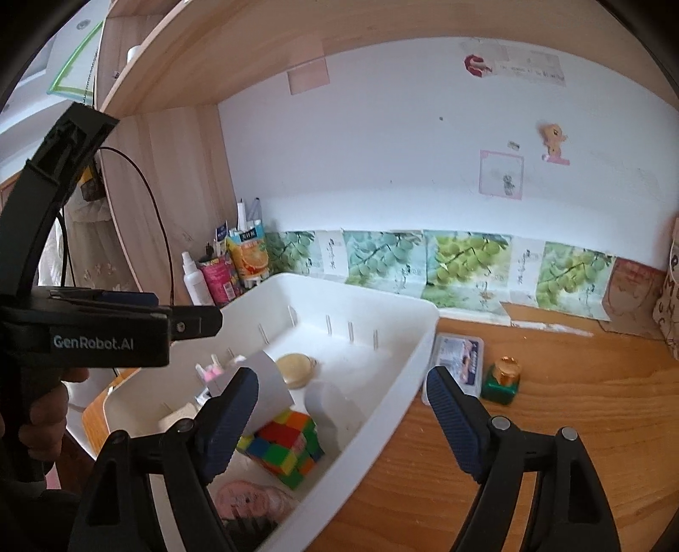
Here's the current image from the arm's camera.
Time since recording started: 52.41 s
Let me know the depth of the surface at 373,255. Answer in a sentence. The camera is 0.486 m from the surface at 373,255.
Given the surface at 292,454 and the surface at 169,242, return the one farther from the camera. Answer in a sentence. My answer is the surface at 169,242.
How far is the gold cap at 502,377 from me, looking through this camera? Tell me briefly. 0.218 m from the camera.
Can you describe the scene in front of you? I see a wooden desk against a white wall, with a large white plastic bin holding assorted small items. Bottles and packets stand behind the bin, and a small green bottle sits to its right. A strip of green leafy pictures runs along the bottom of the wall.
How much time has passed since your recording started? 52.41 seconds have passed since the recording started.
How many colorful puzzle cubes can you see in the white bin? One
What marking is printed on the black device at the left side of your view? The text "GenRobot.AI"
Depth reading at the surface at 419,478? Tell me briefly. About 0.183 m from the camera.
